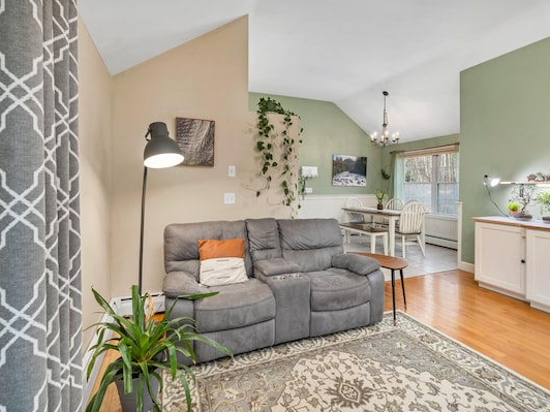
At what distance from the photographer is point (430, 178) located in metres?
6.55

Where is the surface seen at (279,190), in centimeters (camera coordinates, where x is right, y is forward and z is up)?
(6, 349, 18)

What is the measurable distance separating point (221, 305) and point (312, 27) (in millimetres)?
3370

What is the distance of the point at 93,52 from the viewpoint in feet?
7.31

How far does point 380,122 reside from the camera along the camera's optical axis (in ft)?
22.3

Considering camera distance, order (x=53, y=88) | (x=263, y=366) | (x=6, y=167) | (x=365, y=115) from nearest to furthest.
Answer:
(x=6, y=167) < (x=53, y=88) < (x=263, y=366) < (x=365, y=115)

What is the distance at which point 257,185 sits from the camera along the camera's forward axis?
3.39 metres

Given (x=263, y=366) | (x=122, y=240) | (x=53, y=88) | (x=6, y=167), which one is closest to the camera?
(x=6, y=167)

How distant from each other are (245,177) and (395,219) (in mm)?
3015

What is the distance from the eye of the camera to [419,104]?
5607mm

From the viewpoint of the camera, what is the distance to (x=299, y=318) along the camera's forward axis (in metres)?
2.36

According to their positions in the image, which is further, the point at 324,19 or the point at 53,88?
the point at 324,19

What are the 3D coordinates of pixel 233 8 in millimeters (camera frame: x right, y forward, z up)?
(-401, 2902, 1910)

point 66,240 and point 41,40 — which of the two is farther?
point 66,240

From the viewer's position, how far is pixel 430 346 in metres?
2.29

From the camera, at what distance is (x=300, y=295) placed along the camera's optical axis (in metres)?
2.36

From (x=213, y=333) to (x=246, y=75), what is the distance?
2600 mm

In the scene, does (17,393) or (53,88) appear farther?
(53,88)

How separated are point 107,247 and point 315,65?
4.09 meters

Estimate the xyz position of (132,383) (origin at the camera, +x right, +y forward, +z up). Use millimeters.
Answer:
(-724, 1569, -907)

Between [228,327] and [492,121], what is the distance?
4239 millimetres

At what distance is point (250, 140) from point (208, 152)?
1.61ft

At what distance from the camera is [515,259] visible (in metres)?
3.22
